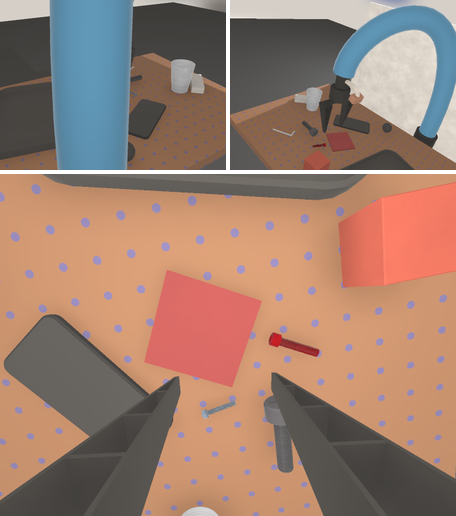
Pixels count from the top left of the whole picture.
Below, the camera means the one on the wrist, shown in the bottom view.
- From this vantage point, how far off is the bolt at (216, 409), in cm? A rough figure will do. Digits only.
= 22
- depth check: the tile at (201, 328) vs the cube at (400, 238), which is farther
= tile
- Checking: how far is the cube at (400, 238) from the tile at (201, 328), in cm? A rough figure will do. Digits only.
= 15
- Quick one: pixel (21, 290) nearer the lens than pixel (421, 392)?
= Yes.
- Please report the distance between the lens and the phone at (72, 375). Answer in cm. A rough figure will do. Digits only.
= 20
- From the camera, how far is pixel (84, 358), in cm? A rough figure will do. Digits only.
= 20
